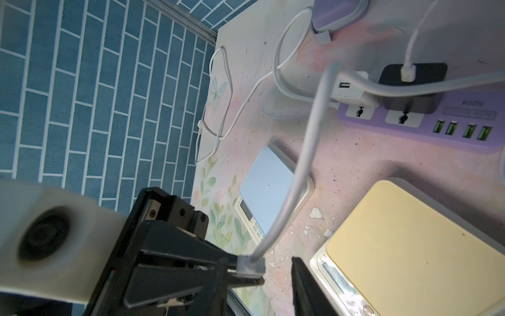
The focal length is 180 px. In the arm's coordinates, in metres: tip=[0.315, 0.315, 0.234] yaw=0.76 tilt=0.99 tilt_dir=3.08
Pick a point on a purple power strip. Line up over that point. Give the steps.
Purple power strip: pixel (465, 108)
Going straight down, the gripper lands at: (364, 230)
Offset right in the picture: about 0.100 m
Offset up in the picture: about 0.117 m
Picture right, in the arm's axes = (cos(yaw), sin(yaw)) = (cos(0.76), sin(0.76)) = (0.725, 0.689)
Picture up, in the arm's axes = (-sin(yaw), cos(yaw)) = (-0.689, 0.725)
Move = offset right * picture right + offset up * picture up = 0.100 * (0.725, 0.689) + 0.117 * (-0.689, 0.725) = (-0.008, 0.154) m
Goal = tip + move = (0.315, 0.315) + (-0.008, 0.154) = (0.307, 0.469) m
Length of the move = sqrt((-0.008)^2 + 0.154^2) = 0.154 m
Lined up before moving (within 0.02 m)? 0.154 >= 0.02, so no
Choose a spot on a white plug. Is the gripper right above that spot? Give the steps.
White plug: pixel (346, 92)
Going straight down, the gripper lands at: (364, 230)
Offset right in the picture: about 0.013 m (as if seen from straight overhead; perspective puts the point's pixel left of the landing spot)
Offset up in the picture: about 0.143 m
Picture right, in the arm's axes = (cos(yaw), sin(yaw)) = (cos(0.76), sin(0.76)) = (0.725, 0.689)
Picture up, in the arm's axes = (-sin(yaw), cos(yaw)) = (-0.689, 0.725)
Move = offset right * picture right + offset up * picture up = 0.013 * (0.725, 0.689) + 0.143 * (-0.689, 0.725) = (-0.089, 0.113) m
Goal = tip + move = (0.315, 0.315) + (-0.089, 0.113) = (0.226, 0.428) m
Length of the move = sqrt((-0.089)^2 + 0.113^2) = 0.144 m
Lined up (within 0.02 m)? 0.144 >= 0.02, so no
